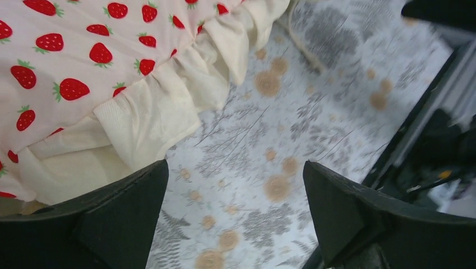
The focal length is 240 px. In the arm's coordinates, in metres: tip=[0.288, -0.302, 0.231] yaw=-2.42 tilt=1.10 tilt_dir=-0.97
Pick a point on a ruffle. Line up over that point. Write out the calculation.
Ruffle: at (123, 137)
Going straight down, the gripper lands at: (202, 180)
Offset right in the image ≈ -0.076 m
Offset up in the image ≈ 0.024 m
Image right, in the arm's axes = (cos(yaw), sin(yaw)) = (cos(-2.42), sin(-2.42)) = (-0.751, -0.661)
Image up, in the arm's axes = (-sin(yaw), cos(yaw)) = (0.661, -0.751)
Move = offset right × image right + offset up × image up = -0.076 × (-0.751, -0.661) + 0.024 × (0.661, -0.751) = (0.073, 0.032) m
Target = tip + move = (0.288, -0.302) + (0.073, 0.032) = (0.361, -0.270) m
Distance to move = √(0.073² + 0.032²) = 0.080 m
Lined up already (within 0.02 m)? 0.080 ≥ 0.02, so no
